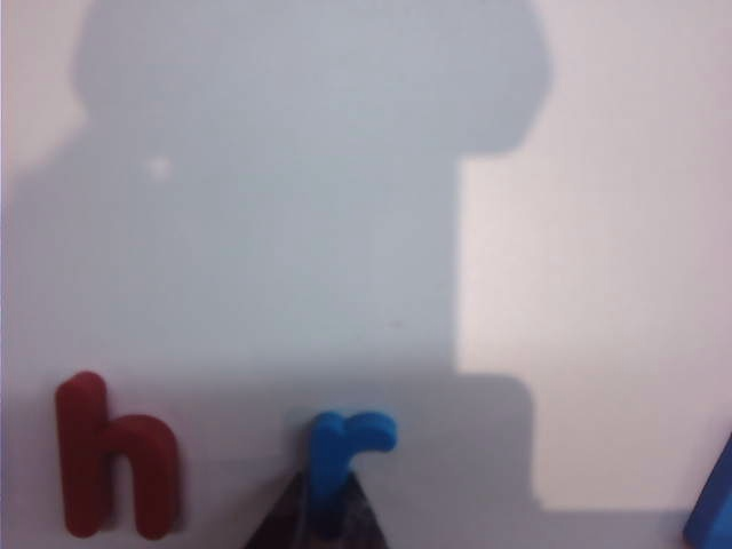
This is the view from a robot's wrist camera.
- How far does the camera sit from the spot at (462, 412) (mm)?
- About 102mm.
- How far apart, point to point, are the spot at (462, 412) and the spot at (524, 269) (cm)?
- About 3.0cm.
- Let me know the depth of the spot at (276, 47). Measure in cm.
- About 9.2cm.
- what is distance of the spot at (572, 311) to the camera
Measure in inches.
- About 3.9in.
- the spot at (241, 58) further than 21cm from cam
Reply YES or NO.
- NO.
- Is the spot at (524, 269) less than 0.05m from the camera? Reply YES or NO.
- NO.
